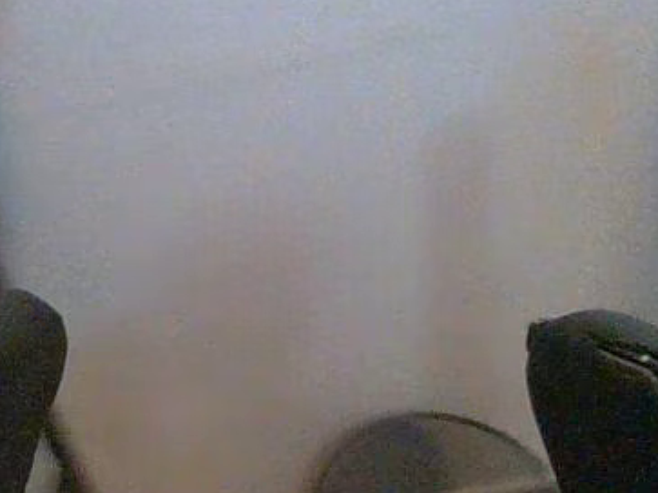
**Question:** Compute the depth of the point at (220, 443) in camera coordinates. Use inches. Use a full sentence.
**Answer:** From the viewpoint of this photo, the point at (220, 443) is 32.7 inches away.

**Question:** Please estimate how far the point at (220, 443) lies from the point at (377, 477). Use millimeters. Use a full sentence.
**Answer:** Taking depth into account, the point at (220, 443) and the point at (377, 477) are 199 millimeters apart.

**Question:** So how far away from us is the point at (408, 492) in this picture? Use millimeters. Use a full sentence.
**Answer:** The range from the camera to the point at (408, 492) is 912 millimeters.

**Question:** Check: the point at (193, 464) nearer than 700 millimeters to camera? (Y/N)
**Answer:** N.

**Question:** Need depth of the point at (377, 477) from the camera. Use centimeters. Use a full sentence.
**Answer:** Seen from the camera, the point at (377, 477) lies at a depth of 89.2 centimeters.

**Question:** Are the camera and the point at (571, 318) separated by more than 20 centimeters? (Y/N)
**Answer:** N.

